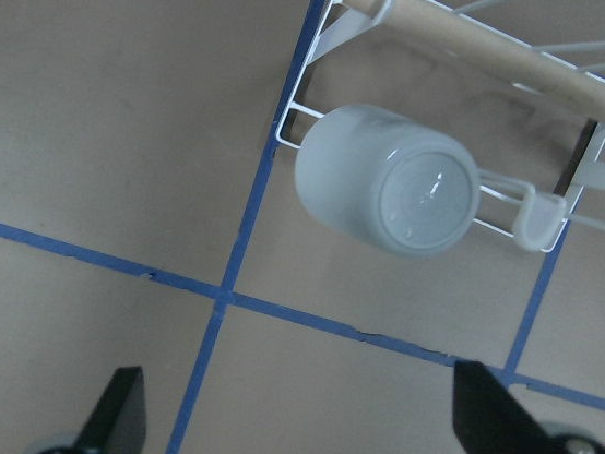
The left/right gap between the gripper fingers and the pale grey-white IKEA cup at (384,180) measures 4 centimetres right.
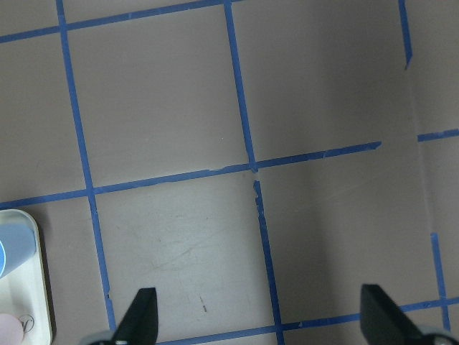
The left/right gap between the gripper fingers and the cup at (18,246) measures 30 centimetres left.
